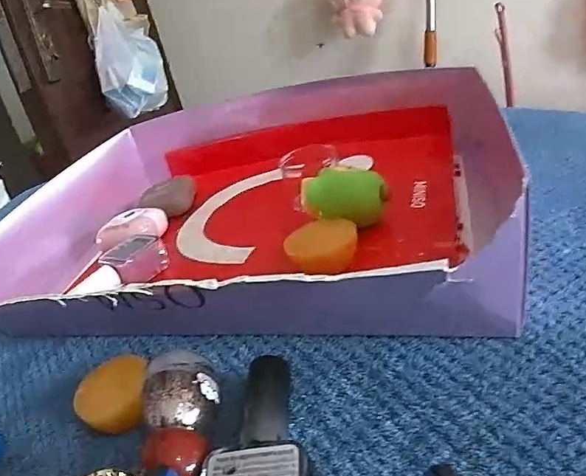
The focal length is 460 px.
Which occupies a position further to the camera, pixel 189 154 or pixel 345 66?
pixel 345 66

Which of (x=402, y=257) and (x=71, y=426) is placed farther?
(x=402, y=257)

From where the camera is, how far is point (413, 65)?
127.3 centimetres

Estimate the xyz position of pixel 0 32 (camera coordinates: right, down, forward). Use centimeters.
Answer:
(-56.3, -45.5, 70.4)

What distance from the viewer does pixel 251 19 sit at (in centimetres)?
134.6

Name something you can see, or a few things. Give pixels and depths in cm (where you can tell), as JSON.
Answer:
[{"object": "orange disc", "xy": [108, 404], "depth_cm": 16.6}, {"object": "glitter jar", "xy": [180, 392], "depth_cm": 15.0}, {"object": "purple box", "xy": [266, 315], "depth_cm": 18.4}, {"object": "red ball", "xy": [177, 456]}]

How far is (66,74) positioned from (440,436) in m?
1.00

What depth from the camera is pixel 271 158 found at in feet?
1.28

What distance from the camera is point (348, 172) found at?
240mm

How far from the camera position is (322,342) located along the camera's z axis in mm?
186

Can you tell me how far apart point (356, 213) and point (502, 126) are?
0.09 m

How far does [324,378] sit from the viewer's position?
168 mm

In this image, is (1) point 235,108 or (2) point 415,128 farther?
(1) point 235,108

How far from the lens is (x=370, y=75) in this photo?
333 millimetres

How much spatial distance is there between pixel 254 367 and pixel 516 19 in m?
1.33

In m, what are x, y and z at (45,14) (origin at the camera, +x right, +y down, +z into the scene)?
(-0.502, -0.510, 0.774)

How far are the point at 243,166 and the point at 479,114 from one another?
0.672 ft

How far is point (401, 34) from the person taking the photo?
4.045 ft
